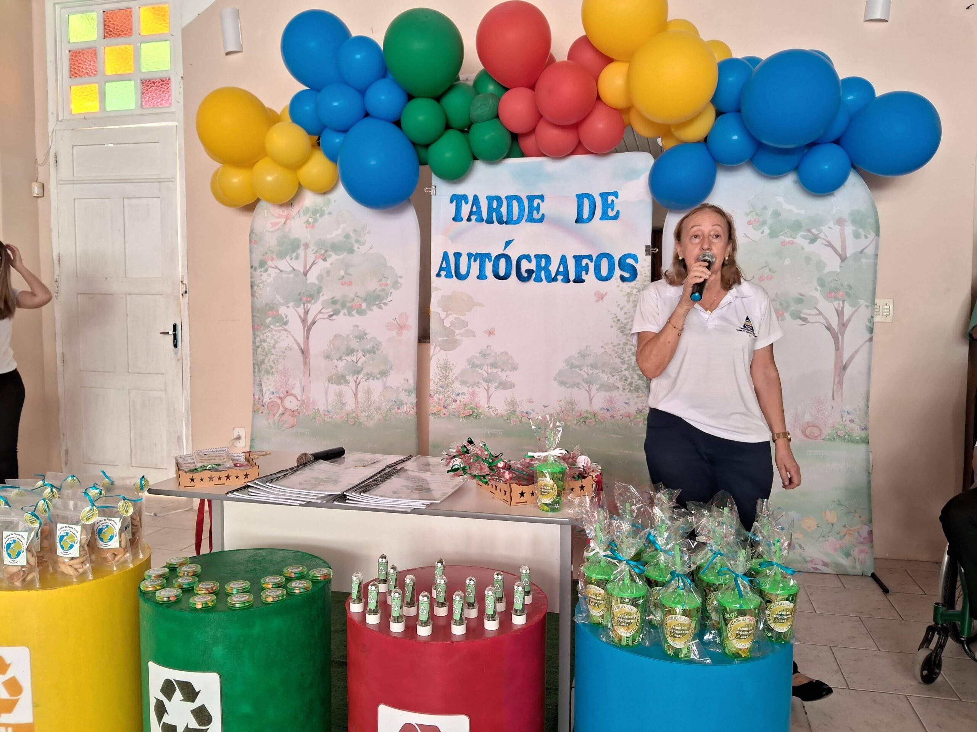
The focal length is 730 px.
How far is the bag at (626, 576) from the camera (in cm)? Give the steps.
Endpoints: (627, 522), (625, 646)
True span ≈ 23.5 cm
Apparent span = √((627 − 625)² + (646 − 522)²) = 124 px
Distance from the camera = focal length × true span / apparent span = 730 × 23.5 / 124 = 138.3 cm
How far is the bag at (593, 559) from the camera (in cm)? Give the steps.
Endpoints: (591, 495), (603, 624)
True span ≈ 26.3 cm
Apparent span = √((603 − 591)² + (624 − 495)²) = 130 px
Distance from the camera = focal length × true span / apparent span = 730 × 26.3 / 130 = 147.7 cm
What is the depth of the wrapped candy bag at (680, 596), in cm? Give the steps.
Endpoints: (669, 557), (700, 659)
True span ≈ 19.6 cm
Apparent span = √((700 − 669)² + (659 − 557)²) = 107 px
Distance from the camera = focal length × true span / apparent span = 730 × 19.6 / 107 = 133.7 cm
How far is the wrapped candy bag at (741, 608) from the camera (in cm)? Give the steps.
Endpoints: (742, 574), (734, 658)
True span ≈ 15.5 cm
Apparent span = √((742 − 734)² + (658 − 574)²) = 84 px
Distance from the camera = focal length × true span / apparent span = 730 × 15.5 / 84 = 134.7 cm
